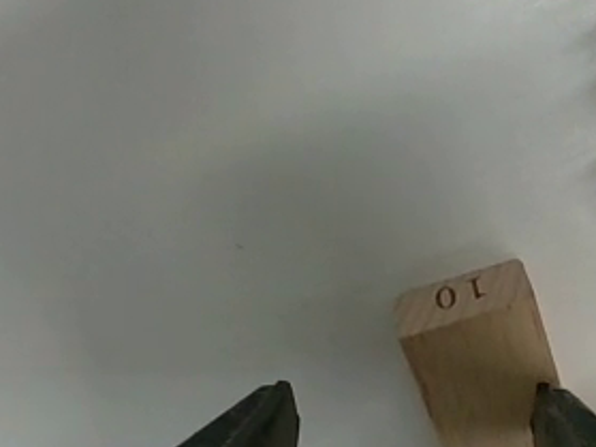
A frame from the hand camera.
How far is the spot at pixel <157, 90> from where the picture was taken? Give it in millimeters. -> 135mm
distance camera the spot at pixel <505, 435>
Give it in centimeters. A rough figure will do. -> 14cm
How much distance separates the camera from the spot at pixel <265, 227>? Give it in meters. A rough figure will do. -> 0.14m
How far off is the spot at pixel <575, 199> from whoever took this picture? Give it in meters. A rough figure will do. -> 0.14m
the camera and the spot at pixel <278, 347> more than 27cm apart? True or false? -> false
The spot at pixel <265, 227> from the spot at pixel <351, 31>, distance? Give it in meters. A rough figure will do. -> 0.04m
